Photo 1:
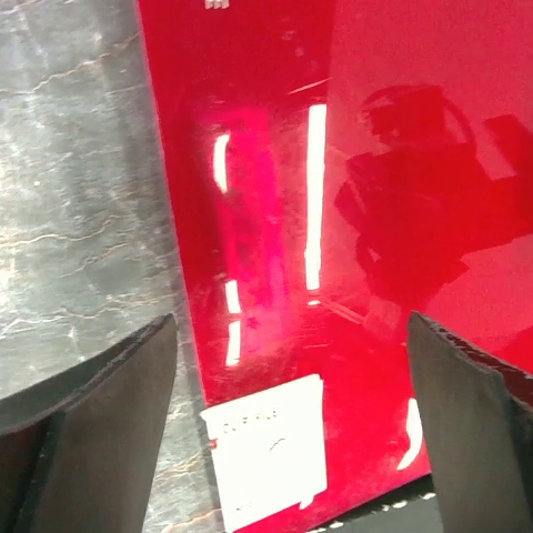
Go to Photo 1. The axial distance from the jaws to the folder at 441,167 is 103 millimetres.
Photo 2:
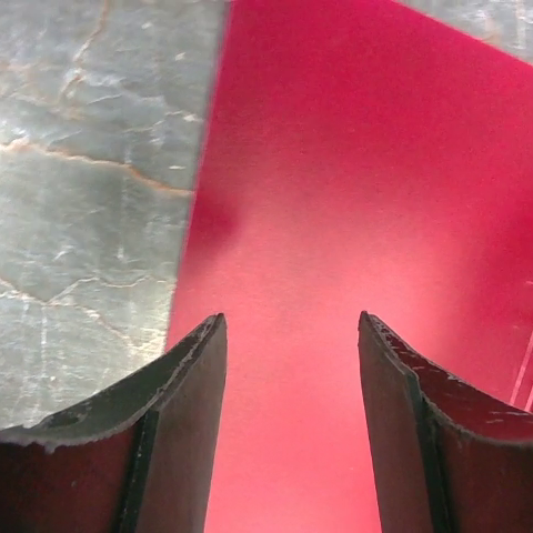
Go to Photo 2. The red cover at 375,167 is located 109 millimetres from the end effector's fingertips.
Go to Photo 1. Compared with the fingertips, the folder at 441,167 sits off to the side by 71 millimetres right.
